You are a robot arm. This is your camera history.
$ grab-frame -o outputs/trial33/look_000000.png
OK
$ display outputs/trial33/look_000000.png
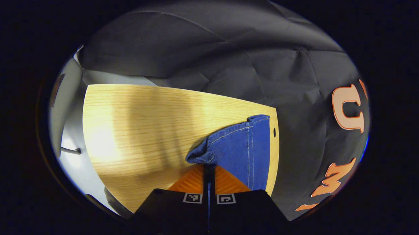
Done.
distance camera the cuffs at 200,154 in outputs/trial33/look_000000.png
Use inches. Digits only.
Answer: 6
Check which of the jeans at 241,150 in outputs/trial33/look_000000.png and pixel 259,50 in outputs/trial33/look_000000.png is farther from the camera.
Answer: pixel 259,50 in outputs/trial33/look_000000.png
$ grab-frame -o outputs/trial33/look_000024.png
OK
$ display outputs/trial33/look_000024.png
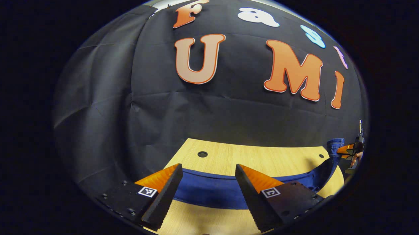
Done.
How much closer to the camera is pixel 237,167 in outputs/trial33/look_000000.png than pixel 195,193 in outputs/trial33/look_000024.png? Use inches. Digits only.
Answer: 5
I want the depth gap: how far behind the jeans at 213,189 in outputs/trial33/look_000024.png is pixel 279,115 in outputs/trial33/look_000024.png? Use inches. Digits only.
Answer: 6
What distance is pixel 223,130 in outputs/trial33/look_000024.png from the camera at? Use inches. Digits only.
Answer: 26
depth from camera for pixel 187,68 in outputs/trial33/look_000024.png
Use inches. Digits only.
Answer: 20
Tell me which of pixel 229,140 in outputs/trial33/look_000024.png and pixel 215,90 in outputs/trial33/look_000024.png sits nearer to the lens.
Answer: pixel 215,90 in outputs/trial33/look_000024.png
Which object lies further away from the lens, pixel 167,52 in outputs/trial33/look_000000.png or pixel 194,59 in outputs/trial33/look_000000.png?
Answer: pixel 194,59 in outputs/trial33/look_000000.png
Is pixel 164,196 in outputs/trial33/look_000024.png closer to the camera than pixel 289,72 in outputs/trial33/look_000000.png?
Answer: yes
